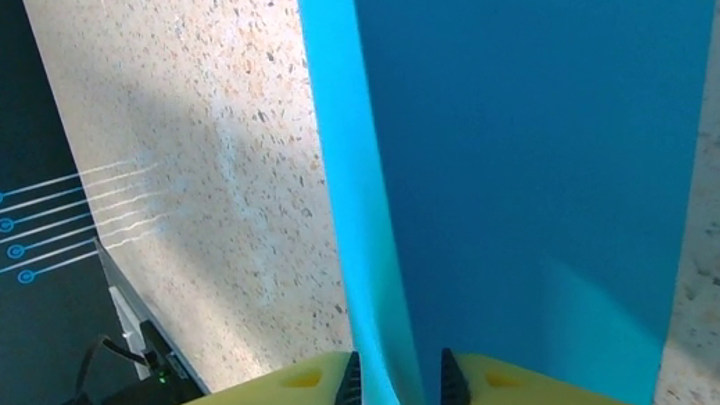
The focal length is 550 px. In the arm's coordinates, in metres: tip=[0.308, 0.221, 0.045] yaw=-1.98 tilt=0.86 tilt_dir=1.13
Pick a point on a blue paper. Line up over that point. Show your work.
Blue paper: pixel (509, 93)
Where the gripper would land: (418, 366)
Error right in the image ≈ 0.003 m
Error up in the image ≈ 0.047 m
Image right, in the arm's axes = (cos(yaw), sin(yaw)) = (cos(-1.98), sin(-1.98)) = (-0.398, -0.917)
Image up, in the arm's axes = (-sin(yaw), cos(yaw)) = (0.917, -0.398)
Move = error right * image right + error up * image up = 0.003 * (-0.398, -0.917) + 0.047 * (0.917, -0.398) = (0.042, -0.021) m
Target = tip + move = (0.308, 0.221) + (0.042, -0.021) = (0.350, 0.200) m
Distance to move = sqrt(0.042^2 + (-0.021)^2) = 0.047 m
Lined up before moving (within 0.02 m)? 0.047 >= 0.02, so no
